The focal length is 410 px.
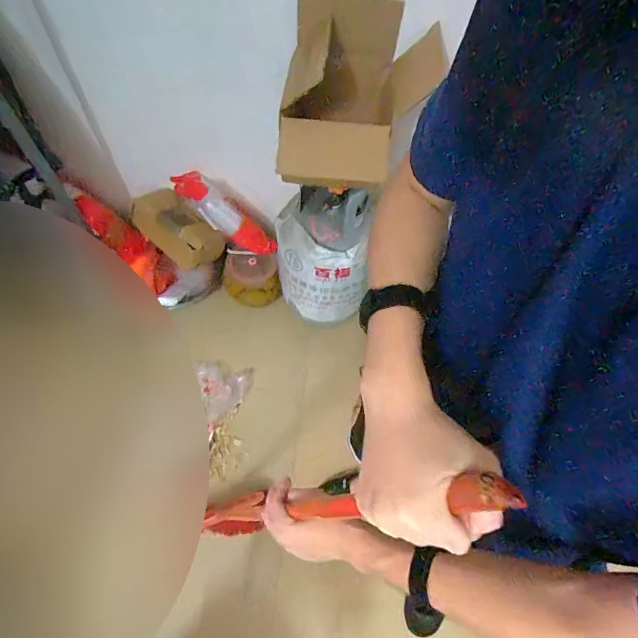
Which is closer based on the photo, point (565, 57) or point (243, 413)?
point (565, 57)

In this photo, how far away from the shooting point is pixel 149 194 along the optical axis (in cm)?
132.7

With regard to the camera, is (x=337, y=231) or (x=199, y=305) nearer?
(x=337, y=231)

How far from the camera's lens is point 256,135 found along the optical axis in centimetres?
120.0

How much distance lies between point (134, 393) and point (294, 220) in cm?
79.6

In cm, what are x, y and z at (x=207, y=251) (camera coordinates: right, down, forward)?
(-39.4, -23.9, 143.8)

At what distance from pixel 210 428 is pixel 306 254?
0.677m

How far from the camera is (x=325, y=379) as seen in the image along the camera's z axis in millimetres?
1511

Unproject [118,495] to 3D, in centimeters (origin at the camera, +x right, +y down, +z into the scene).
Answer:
(-64.2, 56.5, 130.4)

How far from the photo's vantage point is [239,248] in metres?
1.473

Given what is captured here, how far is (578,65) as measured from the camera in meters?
0.265

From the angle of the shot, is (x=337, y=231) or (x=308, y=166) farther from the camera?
(x=337, y=231)

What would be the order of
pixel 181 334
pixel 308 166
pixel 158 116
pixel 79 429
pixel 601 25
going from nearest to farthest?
pixel 601 25 < pixel 308 166 < pixel 158 116 < pixel 79 429 < pixel 181 334

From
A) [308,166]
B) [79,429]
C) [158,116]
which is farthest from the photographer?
[79,429]

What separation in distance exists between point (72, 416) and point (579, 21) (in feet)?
4.752

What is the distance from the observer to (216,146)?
124.1cm

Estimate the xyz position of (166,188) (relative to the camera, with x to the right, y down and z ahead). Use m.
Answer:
(-0.520, -0.445, 1.386)

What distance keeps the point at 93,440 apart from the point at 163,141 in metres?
0.945

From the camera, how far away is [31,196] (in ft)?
3.840

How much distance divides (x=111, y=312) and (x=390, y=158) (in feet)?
3.236

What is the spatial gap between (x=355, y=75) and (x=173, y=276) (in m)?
0.936

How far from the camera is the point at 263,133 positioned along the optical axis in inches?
48.94

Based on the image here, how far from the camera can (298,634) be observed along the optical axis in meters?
1.189
